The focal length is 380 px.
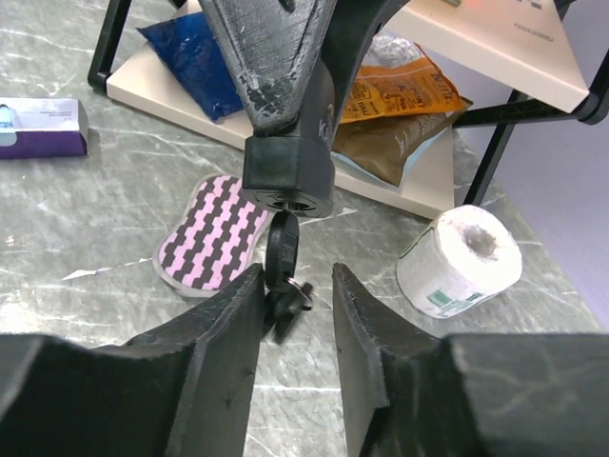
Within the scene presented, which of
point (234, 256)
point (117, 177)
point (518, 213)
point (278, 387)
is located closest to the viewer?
point (278, 387)

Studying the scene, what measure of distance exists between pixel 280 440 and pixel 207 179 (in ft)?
0.90

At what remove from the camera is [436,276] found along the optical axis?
1.264ft

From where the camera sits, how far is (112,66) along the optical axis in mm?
470

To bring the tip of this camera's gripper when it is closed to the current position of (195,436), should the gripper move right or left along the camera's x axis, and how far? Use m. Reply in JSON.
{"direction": "left", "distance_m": 0.017}

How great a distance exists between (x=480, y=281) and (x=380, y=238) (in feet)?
0.47

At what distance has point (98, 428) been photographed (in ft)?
0.14

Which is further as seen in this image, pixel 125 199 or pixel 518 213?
pixel 518 213

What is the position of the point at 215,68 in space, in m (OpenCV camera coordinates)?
(-0.120, -0.198, 0.465)

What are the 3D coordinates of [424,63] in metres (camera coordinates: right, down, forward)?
(0.169, -0.243, 0.554)

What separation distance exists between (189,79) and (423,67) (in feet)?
1.09

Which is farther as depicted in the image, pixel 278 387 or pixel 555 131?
pixel 555 131

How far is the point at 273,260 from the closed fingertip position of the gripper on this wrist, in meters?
0.02

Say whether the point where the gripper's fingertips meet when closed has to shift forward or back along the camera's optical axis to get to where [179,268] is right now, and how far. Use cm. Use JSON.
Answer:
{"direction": "forward", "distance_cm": 20.6}

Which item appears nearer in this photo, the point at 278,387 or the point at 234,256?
the point at 278,387

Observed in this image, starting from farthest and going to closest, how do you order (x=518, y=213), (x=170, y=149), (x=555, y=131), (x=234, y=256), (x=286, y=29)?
(x=518, y=213)
(x=555, y=131)
(x=170, y=149)
(x=234, y=256)
(x=286, y=29)

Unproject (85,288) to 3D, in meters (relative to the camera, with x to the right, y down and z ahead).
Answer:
(-0.209, 0.057, 0.342)

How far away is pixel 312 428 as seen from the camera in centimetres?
33.6

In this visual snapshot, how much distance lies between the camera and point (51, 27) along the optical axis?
49.9cm

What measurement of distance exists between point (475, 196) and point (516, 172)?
0.15 m

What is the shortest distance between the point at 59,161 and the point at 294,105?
0.40 metres

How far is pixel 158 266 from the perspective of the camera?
1.172 ft

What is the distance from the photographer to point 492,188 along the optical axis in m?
0.59

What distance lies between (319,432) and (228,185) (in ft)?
0.88

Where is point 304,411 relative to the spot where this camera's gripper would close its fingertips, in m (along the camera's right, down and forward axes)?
(-0.002, 0.152, 0.192)

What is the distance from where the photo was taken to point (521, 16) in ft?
1.27

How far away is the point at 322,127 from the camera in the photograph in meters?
0.12
